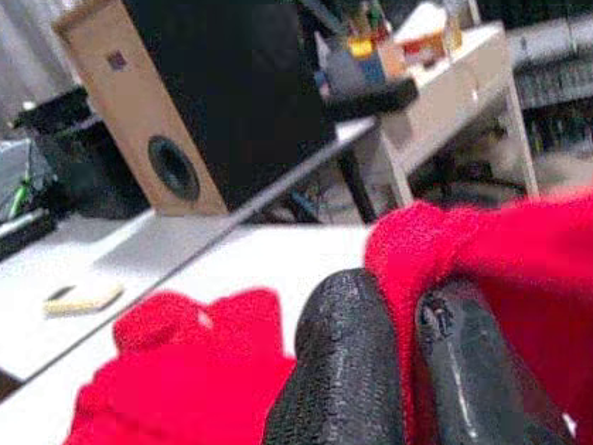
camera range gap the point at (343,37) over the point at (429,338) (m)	1.070
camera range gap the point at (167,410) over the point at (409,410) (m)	0.332
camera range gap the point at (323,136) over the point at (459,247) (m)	0.913
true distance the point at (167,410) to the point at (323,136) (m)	0.670
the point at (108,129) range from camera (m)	1.068
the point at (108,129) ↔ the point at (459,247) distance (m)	1.061
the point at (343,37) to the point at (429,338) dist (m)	1.137
